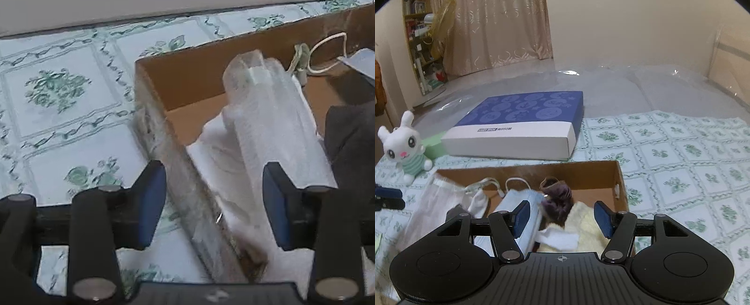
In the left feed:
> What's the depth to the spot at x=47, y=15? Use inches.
around 12.7 inches
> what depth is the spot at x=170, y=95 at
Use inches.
around 11.2 inches
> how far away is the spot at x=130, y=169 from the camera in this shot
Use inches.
around 10.9 inches
